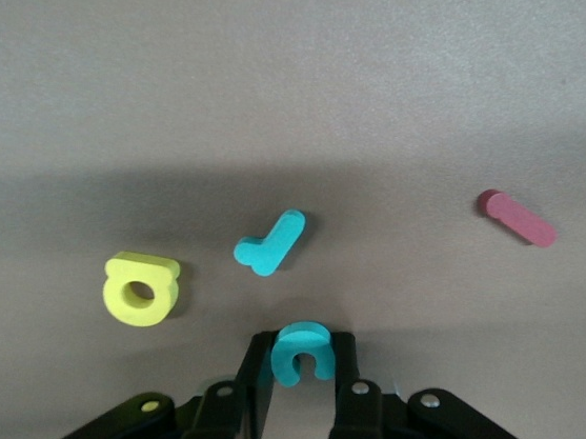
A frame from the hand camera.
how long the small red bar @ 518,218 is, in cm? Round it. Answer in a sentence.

Physically, the small red bar @ 518,218 is about 3 centimeters in length.

